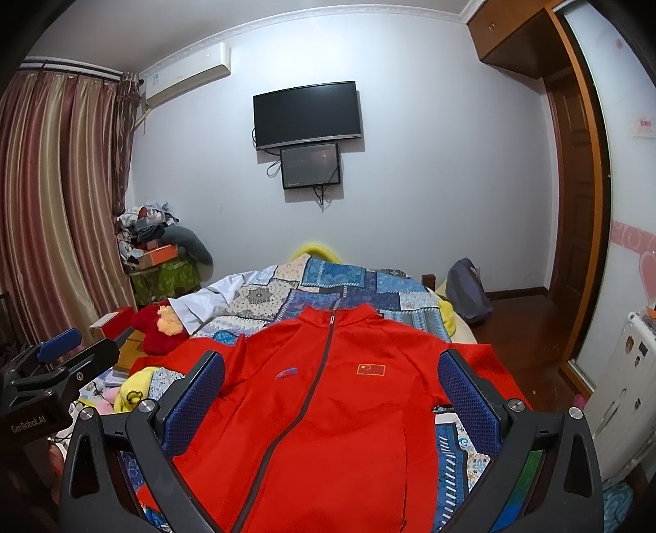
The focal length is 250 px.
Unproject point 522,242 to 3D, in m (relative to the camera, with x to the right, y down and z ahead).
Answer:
(1.639, -0.290, 1.686)

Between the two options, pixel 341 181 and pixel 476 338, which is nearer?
pixel 476 338

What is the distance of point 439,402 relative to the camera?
0.388 m

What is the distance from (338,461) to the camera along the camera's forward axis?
0.261 m

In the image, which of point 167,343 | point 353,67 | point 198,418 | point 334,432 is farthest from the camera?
point 353,67

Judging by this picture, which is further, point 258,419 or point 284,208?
point 284,208

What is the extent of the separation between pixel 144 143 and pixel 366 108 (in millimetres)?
2013

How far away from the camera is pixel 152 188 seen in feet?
5.799

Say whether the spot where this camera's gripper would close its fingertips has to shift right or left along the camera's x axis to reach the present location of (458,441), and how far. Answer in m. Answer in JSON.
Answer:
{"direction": "right", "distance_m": 0.195}

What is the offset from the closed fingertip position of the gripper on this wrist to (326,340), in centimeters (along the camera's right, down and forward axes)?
(-1.2, 12.8, 50.8)

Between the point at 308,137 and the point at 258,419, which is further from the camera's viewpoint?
the point at 308,137

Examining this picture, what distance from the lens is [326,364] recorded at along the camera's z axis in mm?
564

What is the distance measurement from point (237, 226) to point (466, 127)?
193.4cm

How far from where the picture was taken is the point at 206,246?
1922 mm

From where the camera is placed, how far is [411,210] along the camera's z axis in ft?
5.610

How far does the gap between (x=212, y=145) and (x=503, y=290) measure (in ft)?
8.919

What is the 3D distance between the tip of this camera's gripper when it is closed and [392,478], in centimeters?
24.1

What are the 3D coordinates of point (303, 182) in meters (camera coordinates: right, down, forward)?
(-0.186, -0.648, 1.636)

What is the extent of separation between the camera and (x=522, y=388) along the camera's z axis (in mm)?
928

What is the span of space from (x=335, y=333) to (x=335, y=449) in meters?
0.375

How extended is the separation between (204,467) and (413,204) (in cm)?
182.2

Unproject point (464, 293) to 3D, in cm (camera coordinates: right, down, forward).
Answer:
(94.2, 11.6, 160.2)

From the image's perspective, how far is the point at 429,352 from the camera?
52.0 cm

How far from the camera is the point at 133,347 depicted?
74.2 centimetres

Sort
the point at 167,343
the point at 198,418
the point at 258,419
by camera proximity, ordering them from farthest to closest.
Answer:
the point at 167,343, the point at 258,419, the point at 198,418

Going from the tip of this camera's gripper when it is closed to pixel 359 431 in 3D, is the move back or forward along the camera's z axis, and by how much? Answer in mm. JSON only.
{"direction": "forward", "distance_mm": 182}

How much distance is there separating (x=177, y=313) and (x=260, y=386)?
0.489 m
